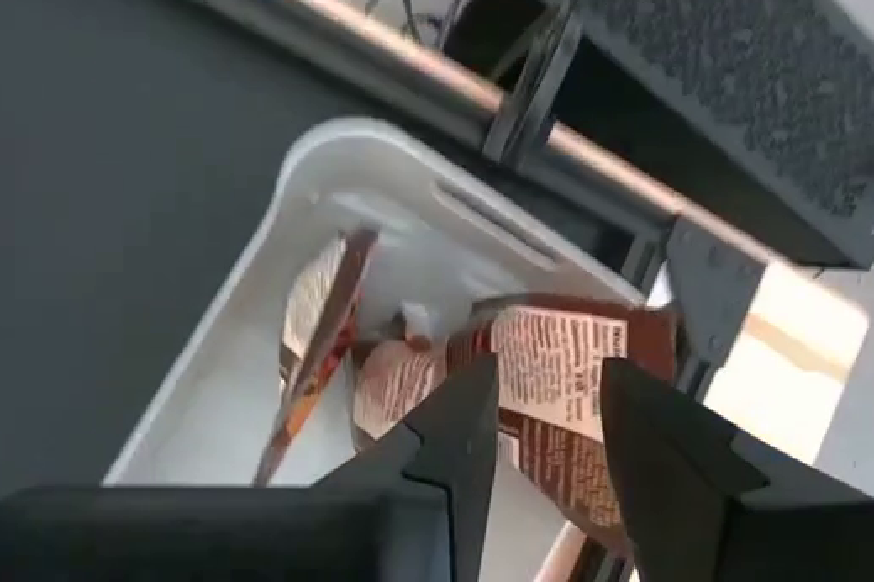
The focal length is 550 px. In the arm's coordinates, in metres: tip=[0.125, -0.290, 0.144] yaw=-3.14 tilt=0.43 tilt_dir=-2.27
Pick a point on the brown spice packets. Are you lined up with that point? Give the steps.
Brown spice packets: at (542, 372)
Going straight down, the gripper lands at: (431, 311)
Gap right in the image ≈ 0.025 m
Gap up in the image ≈ -0.015 m
Image right, in the arm's axes = (cos(yaw), sin(yaw)) = (cos(-3.14), sin(-3.14)) = (-1.000, -0.002)
Image up, in the arm's axes = (-sin(yaw), cos(yaw)) = (0.002, -1.000)
Move = gap right × image right + gap up × image up = 0.025 × (-1.000, -0.002) + (-0.015) × (0.002, -1.000) = (-0.025, 0.015) m
New position = tip + move = (0.125, -0.290) + (-0.025, 0.015) = (0.100, -0.275) m
Distance to move = √((-0.025)² + 0.015²) = 0.029 m
Lined up (within 0.02 m)? 0.029 ≥ 0.02, so no
